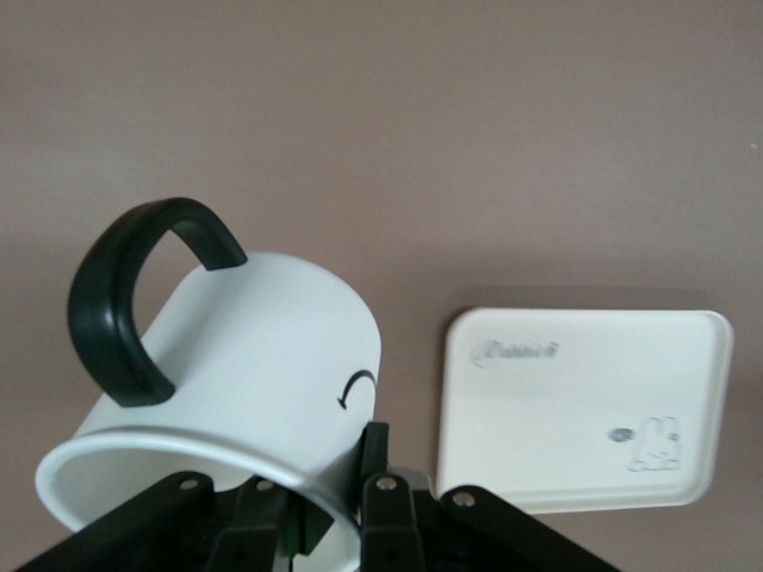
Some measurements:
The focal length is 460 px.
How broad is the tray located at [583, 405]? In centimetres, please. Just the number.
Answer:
22.3
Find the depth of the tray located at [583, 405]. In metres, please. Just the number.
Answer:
0.484
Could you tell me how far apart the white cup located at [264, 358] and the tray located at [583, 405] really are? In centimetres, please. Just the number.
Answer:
44.3
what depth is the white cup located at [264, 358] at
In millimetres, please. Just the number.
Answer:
127
